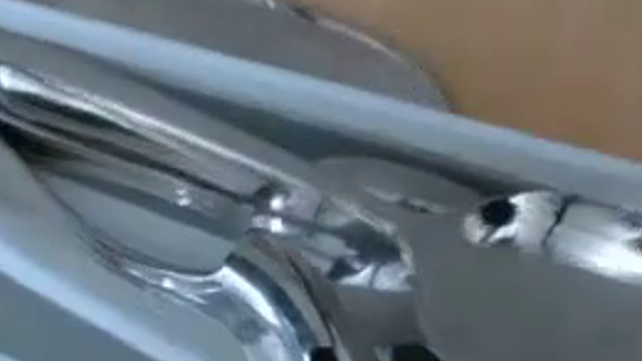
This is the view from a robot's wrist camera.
How much distance separates the camera from the spot at pixel (x=487, y=246), in m? Answer in JSON.
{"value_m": 0.161}
The spot at pixel (x=581, y=58) from the spot at pixel (x=13, y=344), distance, in m? Answer in JSON.
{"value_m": 0.167}
how far between the spot at pixel (x=487, y=246) and the spot at pixel (x=539, y=80)
Measure in m. Answer in JSON.
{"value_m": 0.034}
Straight-line distance, the spot at pixel (x=485, y=77) to the spot at pixel (x=25, y=80), in m? Answer in JSON.
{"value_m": 0.110}
Report the depth value at the spot at pixel (x=485, y=77). Measure in m. Answer in JSON.
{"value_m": 0.162}
The spot at pixel (x=539, y=80) or the spot at pixel (x=25, y=80), farther from camera? Answer in JSON.
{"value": "spot at pixel (x=25, y=80)"}
Is it the case that the spot at pixel (x=13, y=344) lies farther from the camera than the spot at pixel (x=581, y=58)? Answer in JSON.
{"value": true}
What's the distance to the spot at pixel (x=586, y=40) from the camera position, in m? Answer in JSON.
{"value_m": 0.154}
